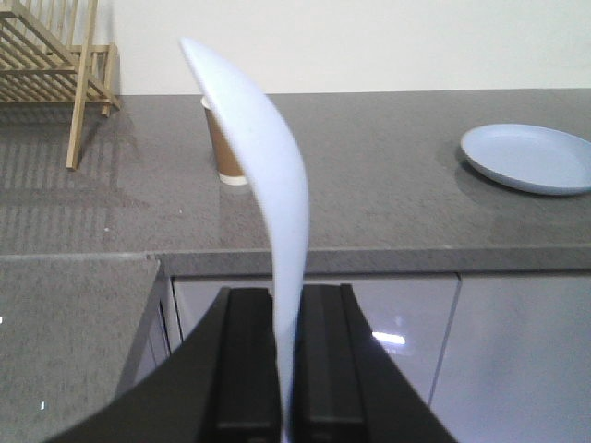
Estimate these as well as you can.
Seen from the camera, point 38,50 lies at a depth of 0.748 metres.
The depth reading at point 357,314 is 0.103 metres.
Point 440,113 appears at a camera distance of 0.972 metres.
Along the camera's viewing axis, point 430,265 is 0.611 metres out.
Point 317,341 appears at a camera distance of 0.093 metres.
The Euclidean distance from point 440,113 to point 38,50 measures 0.765 metres.
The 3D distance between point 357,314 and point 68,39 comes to 1.098 metres.
